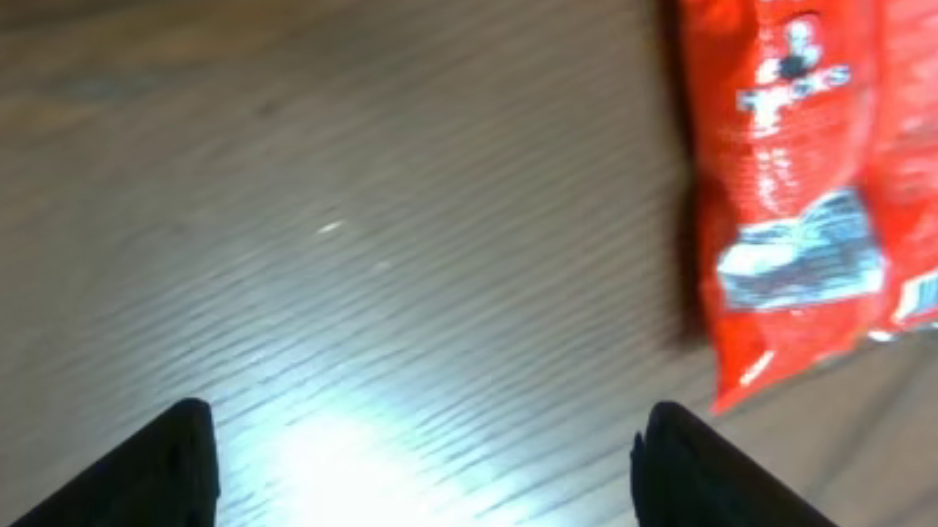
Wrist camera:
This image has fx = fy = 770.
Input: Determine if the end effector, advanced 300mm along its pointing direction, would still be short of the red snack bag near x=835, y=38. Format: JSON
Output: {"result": false}
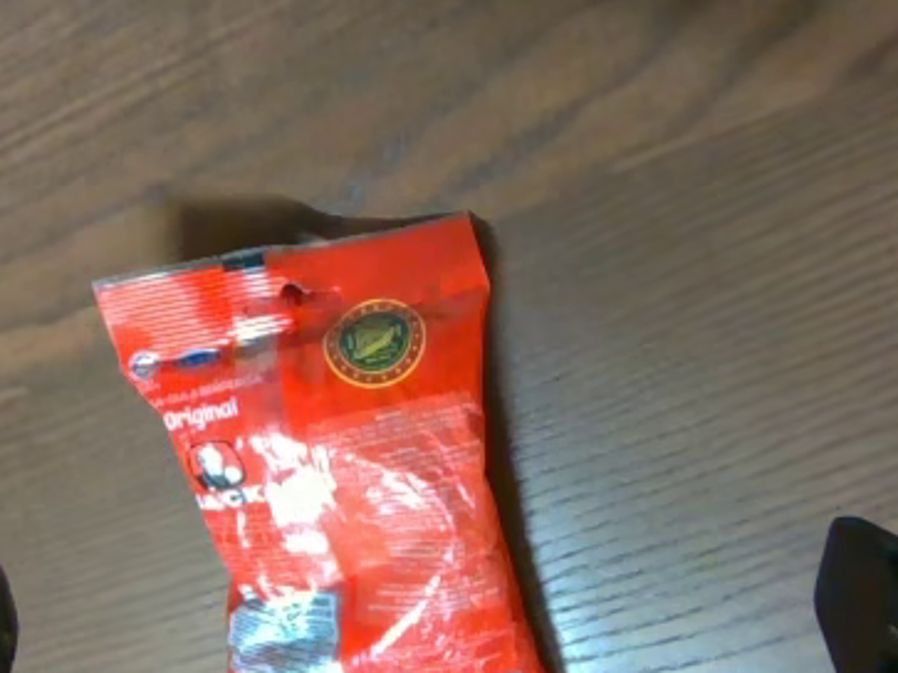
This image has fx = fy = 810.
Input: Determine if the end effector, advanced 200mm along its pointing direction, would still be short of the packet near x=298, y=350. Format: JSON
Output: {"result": false}
